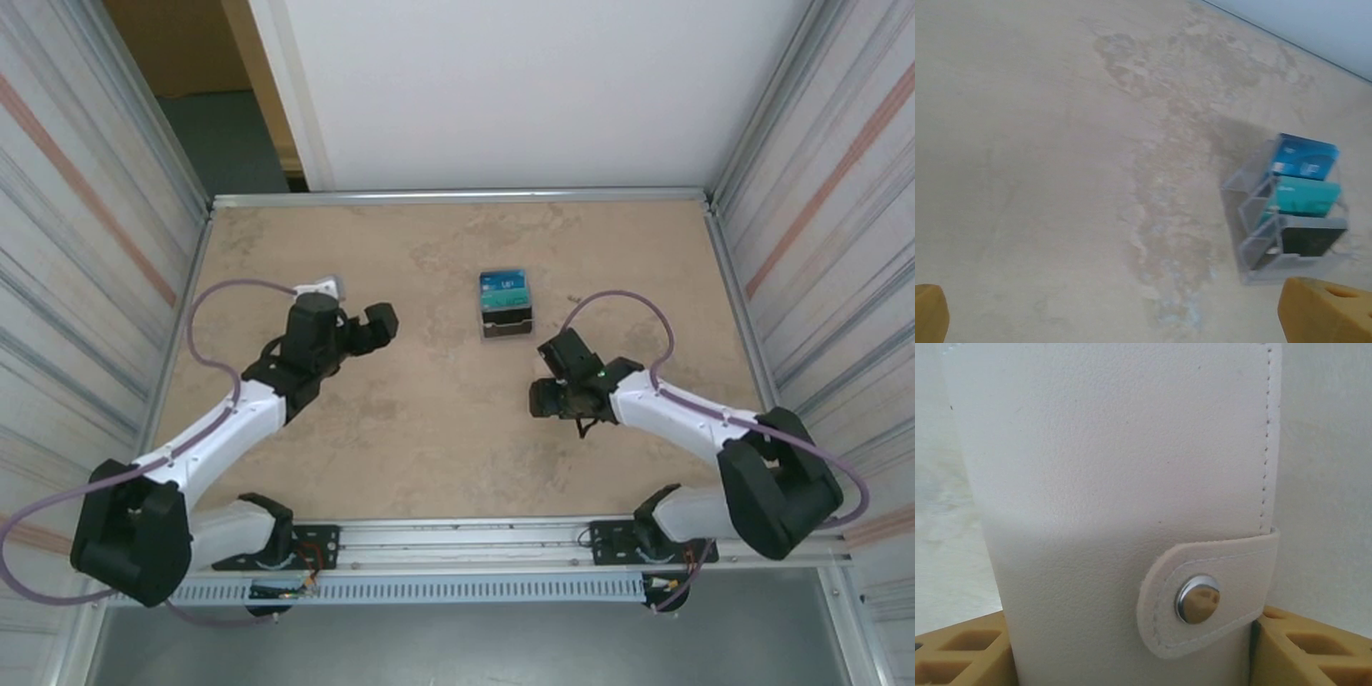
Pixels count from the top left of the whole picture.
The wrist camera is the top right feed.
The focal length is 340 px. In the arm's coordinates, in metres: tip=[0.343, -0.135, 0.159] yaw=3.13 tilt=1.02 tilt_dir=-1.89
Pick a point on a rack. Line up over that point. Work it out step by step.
Rack: at (1249, 217)
Going straight down, the gripper lands at: (1007, 325)
Offset right in the image ~ 0.200 m
Offset up in the image ~ 0.096 m
Image right, in the arm's axes = (cos(yaw), sin(yaw)) = (cos(3.13), sin(3.13)) = (-1.000, 0.012)
Image up, in the arm's axes = (-sin(yaw), cos(yaw)) = (-0.012, -1.000)
Move = offset right * image right + offset up * image up = 0.200 * (-1.000, 0.012) + 0.096 * (-0.012, -1.000) = (-0.201, -0.094) m
Goal = tip + move = (0.343, -0.135) + (-0.201, -0.094) = (0.142, -0.229) m
Distance to move = sqrt((-0.201)**2 + (-0.094)**2) = 0.222 m
Lined up already (within 0.02 m)? 0.222 >= 0.02, so no
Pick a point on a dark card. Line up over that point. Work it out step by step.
Dark card: at (1309, 239)
Going straight down, the gripper lands at: (1007, 325)
Offset right in the image ~ 0.246 m
Offset up in the image ~ 0.077 m
Image right, in the arm's axes = (cos(yaw), sin(yaw)) = (cos(3.13), sin(3.13)) = (-1.000, 0.012)
Image up, in the arm's axes = (-sin(yaw), cos(yaw)) = (-0.012, -1.000)
Move = offset right * image right + offset up * image up = 0.246 * (-1.000, 0.012) + 0.077 * (-0.012, -1.000) = (-0.247, -0.074) m
Goal = tip + move = (0.343, -0.135) + (-0.247, -0.074) = (0.096, -0.209) m
Distance to move = sqrt((-0.247)**2 + (-0.074)**2) = 0.258 m
Lined up already (within 0.02 m)? 0.258 >= 0.02, so no
